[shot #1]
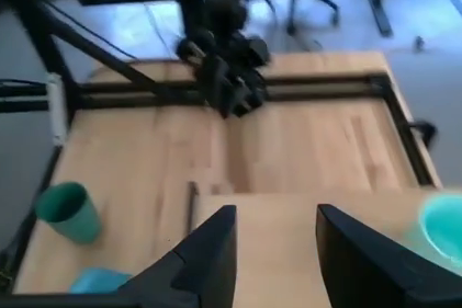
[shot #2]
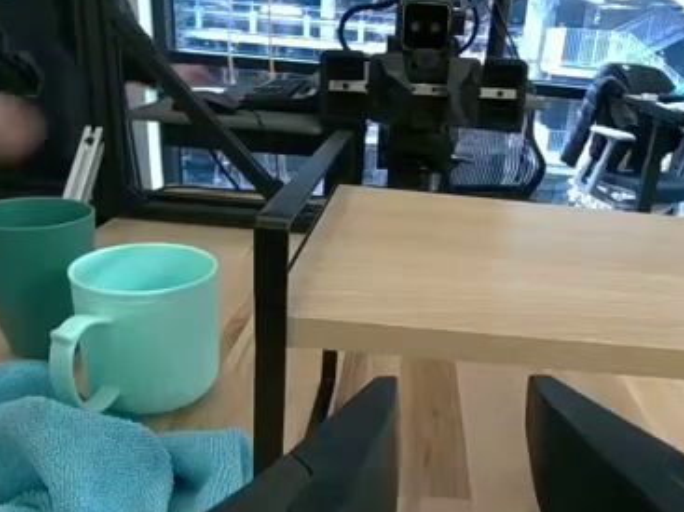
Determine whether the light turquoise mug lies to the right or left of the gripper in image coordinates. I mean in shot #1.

Right

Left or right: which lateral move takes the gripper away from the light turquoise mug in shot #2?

Right

